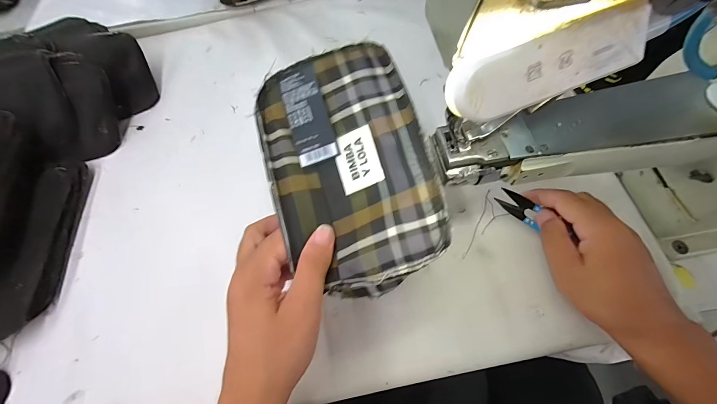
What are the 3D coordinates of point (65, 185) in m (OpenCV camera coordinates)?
(-0.355, -0.020, 0.389)

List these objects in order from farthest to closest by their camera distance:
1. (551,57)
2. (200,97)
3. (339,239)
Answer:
(200,97)
(339,239)
(551,57)

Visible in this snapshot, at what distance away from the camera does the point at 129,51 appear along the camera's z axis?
0.47 m

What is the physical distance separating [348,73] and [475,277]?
23.2 centimetres

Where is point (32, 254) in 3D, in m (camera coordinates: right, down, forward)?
(-0.349, 0.057, 0.345)

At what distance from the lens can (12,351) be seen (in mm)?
316

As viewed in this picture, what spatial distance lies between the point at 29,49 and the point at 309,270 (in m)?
0.50

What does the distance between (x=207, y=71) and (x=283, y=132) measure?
314 millimetres

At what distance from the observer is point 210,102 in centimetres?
46.3

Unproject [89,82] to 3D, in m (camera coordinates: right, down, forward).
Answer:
(-0.361, -0.160, 0.431)

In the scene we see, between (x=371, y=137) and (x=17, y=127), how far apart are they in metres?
0.44

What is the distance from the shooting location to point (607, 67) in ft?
0.41

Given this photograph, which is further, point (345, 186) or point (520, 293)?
point (520, 293)

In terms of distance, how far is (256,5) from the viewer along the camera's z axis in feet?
1.86

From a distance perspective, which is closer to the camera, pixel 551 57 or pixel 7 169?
pixel 551 57

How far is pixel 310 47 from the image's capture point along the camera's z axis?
51.6 centimetres

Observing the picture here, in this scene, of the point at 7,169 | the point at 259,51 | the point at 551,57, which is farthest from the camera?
the point at 259,51

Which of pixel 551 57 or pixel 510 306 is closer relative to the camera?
pixel 551 57

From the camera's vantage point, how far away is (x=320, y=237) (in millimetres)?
247

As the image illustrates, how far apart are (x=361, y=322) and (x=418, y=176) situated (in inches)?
6.45

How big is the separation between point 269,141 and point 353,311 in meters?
0.18

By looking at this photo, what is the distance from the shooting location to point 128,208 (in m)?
0.39

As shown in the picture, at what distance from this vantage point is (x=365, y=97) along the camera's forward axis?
26.3 cm
